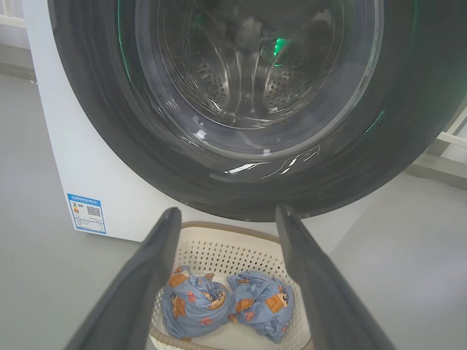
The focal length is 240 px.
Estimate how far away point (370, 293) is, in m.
0.636
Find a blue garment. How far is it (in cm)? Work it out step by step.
Position in the image: (262, 306)
Endpoints: (246, 324), (270, 278)
Size in the image = sqrt((270 - 246)^2 + (324 - 278)^2) = 52 px
Real size ≈ 9.5 cm
Distance = focal length * real size / size in the image = 240 * 9.5 / 52 = 43.8 cm
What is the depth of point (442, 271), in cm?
77.1
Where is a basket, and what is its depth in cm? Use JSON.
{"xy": [221, 249], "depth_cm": 53.1}
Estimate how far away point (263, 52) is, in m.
0.348
